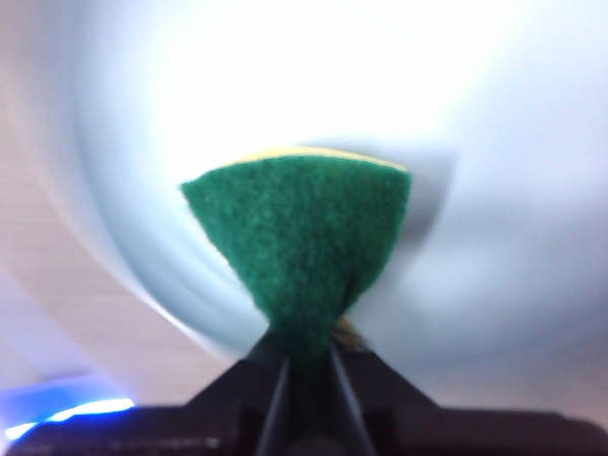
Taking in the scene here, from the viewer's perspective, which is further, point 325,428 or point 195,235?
point 195,235

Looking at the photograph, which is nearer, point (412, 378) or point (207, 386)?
point (207, 386)

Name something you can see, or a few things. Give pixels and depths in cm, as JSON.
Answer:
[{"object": "cloth", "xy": [300, 244], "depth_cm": 11.6}]

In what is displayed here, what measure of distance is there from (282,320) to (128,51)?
0.137m

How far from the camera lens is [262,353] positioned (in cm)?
10.1

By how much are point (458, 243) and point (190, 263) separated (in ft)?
0.417

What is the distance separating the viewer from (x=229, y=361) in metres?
0.226

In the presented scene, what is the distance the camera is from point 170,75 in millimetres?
189

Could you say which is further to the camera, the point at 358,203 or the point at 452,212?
the point at 452,212

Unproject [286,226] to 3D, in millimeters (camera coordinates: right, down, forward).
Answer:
(-4, 0, 118)

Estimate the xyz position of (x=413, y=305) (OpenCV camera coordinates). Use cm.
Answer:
(4.9, 3.5, 20.6)

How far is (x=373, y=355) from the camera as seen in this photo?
9.9 cm

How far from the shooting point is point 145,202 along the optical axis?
8.53 inches

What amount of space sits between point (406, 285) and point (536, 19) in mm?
115

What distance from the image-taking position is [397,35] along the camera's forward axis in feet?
0.573

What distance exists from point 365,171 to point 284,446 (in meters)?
0.073

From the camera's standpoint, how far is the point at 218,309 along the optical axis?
0.230 m

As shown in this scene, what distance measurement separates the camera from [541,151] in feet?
0.580
